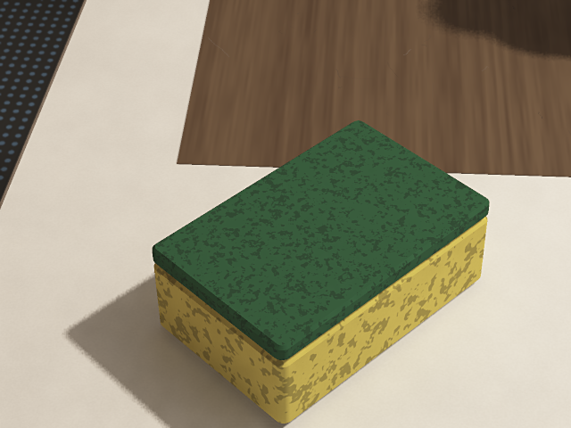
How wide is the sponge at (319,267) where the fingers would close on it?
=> approximately 65 millimeters
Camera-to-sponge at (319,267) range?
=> approximately 380 millimeters
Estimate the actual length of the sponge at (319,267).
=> approximately 95 millimeters
